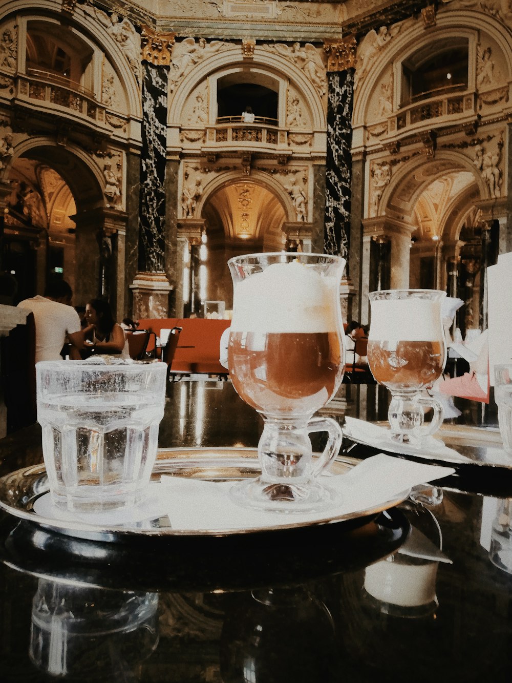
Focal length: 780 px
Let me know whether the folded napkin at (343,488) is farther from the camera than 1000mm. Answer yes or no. No.
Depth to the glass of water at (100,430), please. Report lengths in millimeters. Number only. 455
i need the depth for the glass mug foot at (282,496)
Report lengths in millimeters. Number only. 447
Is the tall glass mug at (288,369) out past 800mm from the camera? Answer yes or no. No.
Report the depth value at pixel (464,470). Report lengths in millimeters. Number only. 550
